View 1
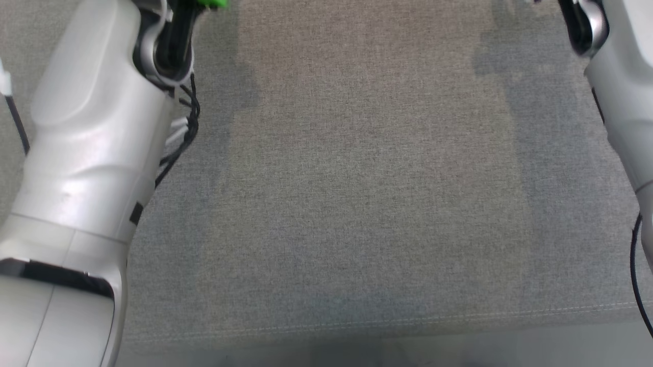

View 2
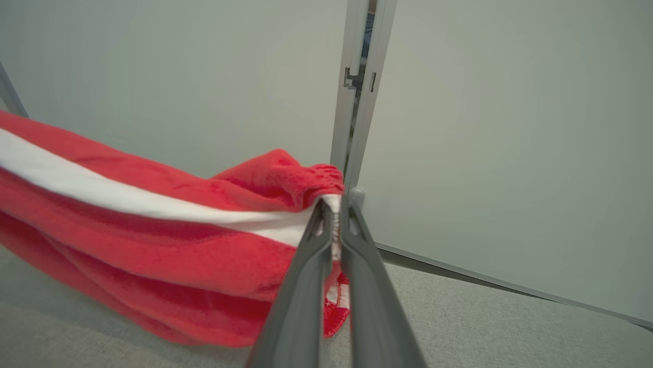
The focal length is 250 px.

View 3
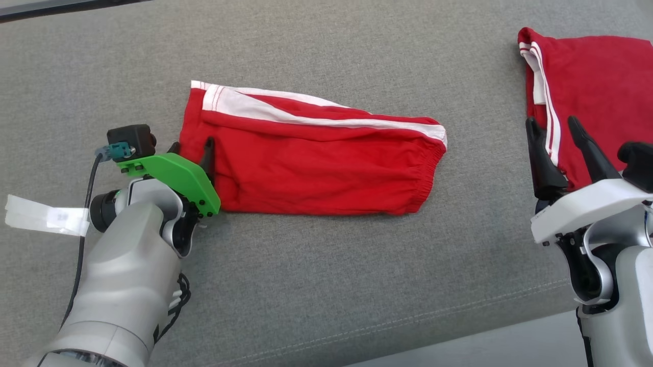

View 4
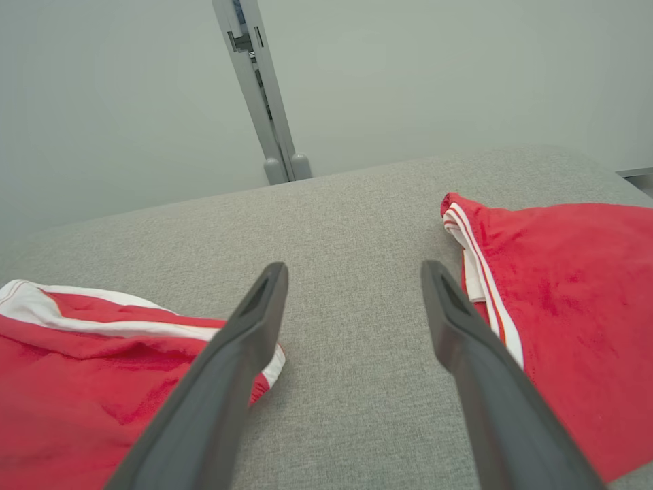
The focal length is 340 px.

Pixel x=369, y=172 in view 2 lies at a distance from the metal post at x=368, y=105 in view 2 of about 15.6 centimetres.
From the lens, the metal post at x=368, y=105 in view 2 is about 51.4 centimetres away.
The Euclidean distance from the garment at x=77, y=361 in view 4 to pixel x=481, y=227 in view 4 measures 32.3 centimetres.
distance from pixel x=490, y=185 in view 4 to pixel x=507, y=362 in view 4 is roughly 35.2 centimetres
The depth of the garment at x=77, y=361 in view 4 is 24.8 centimetres.
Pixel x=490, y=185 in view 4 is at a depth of 37.3 centimetres.
